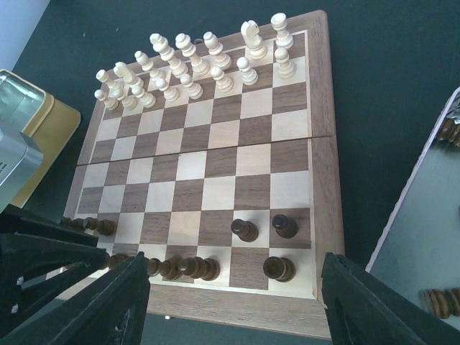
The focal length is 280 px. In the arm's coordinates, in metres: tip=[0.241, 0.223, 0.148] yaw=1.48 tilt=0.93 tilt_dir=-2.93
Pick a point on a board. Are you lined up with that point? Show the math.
Board: at (169, 170)
Spot straight below the gripper: (296, 285)
Error right in the picture: about -0.111 m
Error up in the picture: about 0.105 m
Picture right, in the arm's axes = (cos(yaw), sin(yaw)) = (cos(1.48), sin(1.48)) = (0.091, 0.996)
Picture up, in the arm's axes = (-sin(yaw), cos(yaw)) = (-0.996, 0.091)
Move = error right * picture right + error up * picture up = -0.111 * (0.091, 0.996) + 0.105 * (-0.996, 0.091) = (-0.115, -0.101) m
Goal = tip + move = (0.241, 0.223) + (-0.115, -0.101) = (0.126, 0.122) m
Distance to move = sqrt((-0.115)^2 + (-0.101)^2) = 0.153 m
Lined up (within 0.02 m)? 0.153 >= 0.02, so no
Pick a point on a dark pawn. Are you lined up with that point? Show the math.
Dark pawn: at (278, 269)
Spot straight below the gripper: (296, 285)
Error right in the picture: about -0.005 m
Error up in the picture: about 0.009 m
Picture right, in the arm's axes = (cos(yaw), sin(yaw)) = (cos(1.48), sin(1.48)) = (0.091, 0.996)
Picture up, in the arm's axes = (-sin(yaw), cos(yaw)) = (-0.996, 0.091)
Move = error right * picture right + error up * picture up = -0.005 * (0.091, 0.996) + 0.009 * (-0.996, 0.091) = (-0.009, -0.004) m
Goal = tip + move = (0.241, 0.223) + (-0.009, -0.004) = (0.232, 0.219) m
Distance to move = sqrt((-0.009)^2 + (-0.004)^2) = 0.010 m
Lined up (within 0.02 m)? 0.010 < 0.02, so yes
